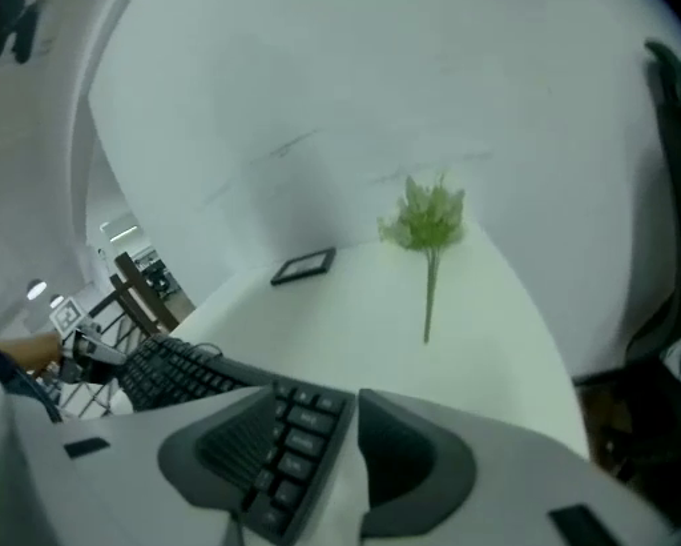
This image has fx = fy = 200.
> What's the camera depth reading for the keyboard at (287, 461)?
About 11.3 cm.
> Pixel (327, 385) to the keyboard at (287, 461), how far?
About 9.3 cm.
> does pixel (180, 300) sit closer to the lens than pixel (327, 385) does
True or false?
False.
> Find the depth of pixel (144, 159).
About 54.9 cm.
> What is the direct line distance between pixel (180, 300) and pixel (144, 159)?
About 462.2 cm.
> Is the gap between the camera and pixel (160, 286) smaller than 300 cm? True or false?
False.
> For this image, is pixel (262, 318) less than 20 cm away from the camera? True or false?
False.
